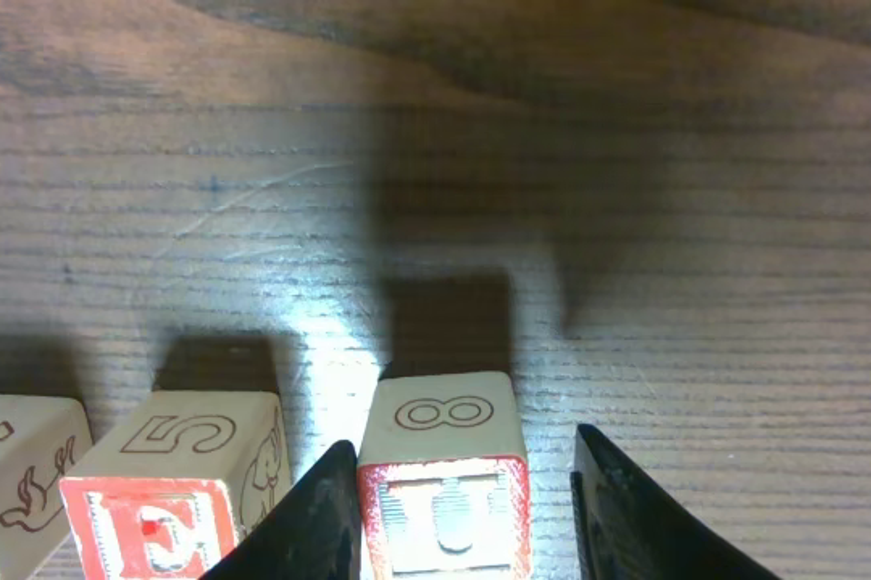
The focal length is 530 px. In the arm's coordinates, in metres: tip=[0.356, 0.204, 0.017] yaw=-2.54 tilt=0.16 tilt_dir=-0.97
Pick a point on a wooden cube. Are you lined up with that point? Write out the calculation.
Wooden cube: at (444, 458)
Where the gripper would land: (450, 479)
Error right in the image ~ -0.002 m
Error up in the image ~ 0.006 m
Image right, in the arm's axes = (cos(yaw), sin(yaw)) = (cos(-2.54), sin(-2.54)) = (-0.824, -0.566)
Image up, in the arm's axes = (-sin(yaw), cos(yaw)) = (0.566, -0.824)
Move = error right * image right + error up * image up = -0.002 * (-0.824, -0.566) + 0.006 * (0.566, -0.824) = (0.005, -0.004) m
New position = tip + move = (0.356, 0.204) + (0.005, -0.004) = (0.361, 0.200) m
Distance to move = sqrt(0.005**2 + (-0.004)**2) = 0.006 m
Lined up (within 0.02 m)? 0.006 < 0.02, so yes
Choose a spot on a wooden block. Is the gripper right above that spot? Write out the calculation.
Wooden block: at (178, 482)
Where the gripper would land: (450, 479)
Error right in the image ~ -0.049 m
Error up in the image ~ 0.002 m
Image right, in the arm's axes = (cos(yaw), sin(yaw)) = (cos(-2.54), sin(-2.54)) = (-0.824, -0.566)
Image up, in the arm's axes = (-sin(yaw), cos(yaw)) = (0.566, -0.824)
Move = error right * image right + error up * image up = -0.049 * (-0.824, -0.566) + 0.002 * (0.566, -0.824) = (0.042, 0.026) m
New position = tip + move = (0.356, 0.204) + (0.042, 0.026) = (0.398, 0.230) m
Distance to move = sqrt(0.042**2 + 0.026**2) = 0.049 m
Lined up (within 0.02 m)? 0.049 >= 0.02, so no
